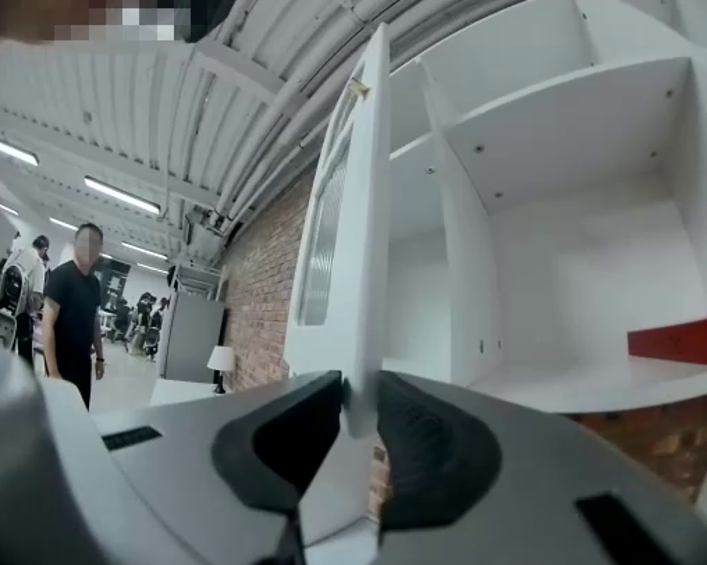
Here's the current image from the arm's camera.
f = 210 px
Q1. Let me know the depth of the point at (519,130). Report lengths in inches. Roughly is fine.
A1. 8 inches.

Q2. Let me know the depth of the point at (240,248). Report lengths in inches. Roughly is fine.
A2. 95 inches.

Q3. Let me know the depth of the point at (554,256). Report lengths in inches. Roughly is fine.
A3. 11 inches.

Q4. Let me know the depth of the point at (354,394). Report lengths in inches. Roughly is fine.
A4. 4 inches.

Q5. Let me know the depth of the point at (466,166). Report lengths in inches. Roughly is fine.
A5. 11 inches.

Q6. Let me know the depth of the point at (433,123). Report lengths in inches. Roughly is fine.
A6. 9 inches.

